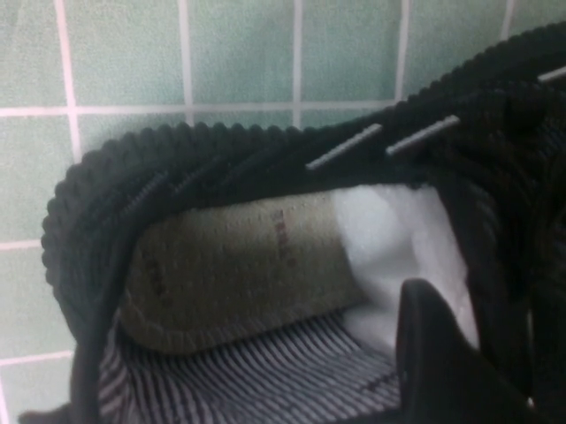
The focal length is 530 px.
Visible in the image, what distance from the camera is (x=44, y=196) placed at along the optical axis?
7.75 inches

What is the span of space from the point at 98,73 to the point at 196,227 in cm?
6.4

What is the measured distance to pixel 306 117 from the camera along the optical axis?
204 millimetres

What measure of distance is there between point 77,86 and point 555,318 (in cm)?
16.2

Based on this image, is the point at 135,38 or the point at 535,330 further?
the point at 135,38

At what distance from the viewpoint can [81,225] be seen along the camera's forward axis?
15.6 centimetres

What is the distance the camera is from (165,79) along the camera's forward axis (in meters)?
0.191

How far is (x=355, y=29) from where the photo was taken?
7.74 inches

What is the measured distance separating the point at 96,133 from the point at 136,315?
0.067 meters

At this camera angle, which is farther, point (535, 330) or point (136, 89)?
point (136, 89)

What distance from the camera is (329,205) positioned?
188 mm

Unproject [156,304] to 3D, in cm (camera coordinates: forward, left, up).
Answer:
(18.4, 4.3, -2.8)

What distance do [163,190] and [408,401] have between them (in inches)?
4.23

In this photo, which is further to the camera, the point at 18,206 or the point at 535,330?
the point at 18,206

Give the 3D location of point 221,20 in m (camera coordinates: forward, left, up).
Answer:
(0.188, 0.021, 0.071)

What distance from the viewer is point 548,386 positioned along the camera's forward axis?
0.108 meters

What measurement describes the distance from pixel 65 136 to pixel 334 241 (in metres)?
0.103

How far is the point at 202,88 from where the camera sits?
19.4 cm

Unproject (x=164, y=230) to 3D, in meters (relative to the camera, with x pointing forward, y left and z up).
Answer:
(0.180, 0.039, -0.002)

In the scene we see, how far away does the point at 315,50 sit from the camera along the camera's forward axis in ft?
0.645
